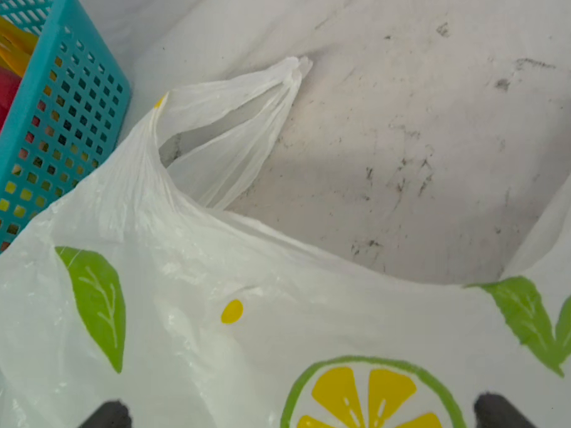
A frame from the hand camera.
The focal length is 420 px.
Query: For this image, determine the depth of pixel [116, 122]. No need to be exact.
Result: The depth is 35cm.
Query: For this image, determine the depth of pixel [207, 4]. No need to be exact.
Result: The depth is 37cm.
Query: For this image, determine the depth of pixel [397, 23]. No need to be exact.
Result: The depth is 29cm.
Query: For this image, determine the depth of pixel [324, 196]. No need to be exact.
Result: The depth is 27cm.
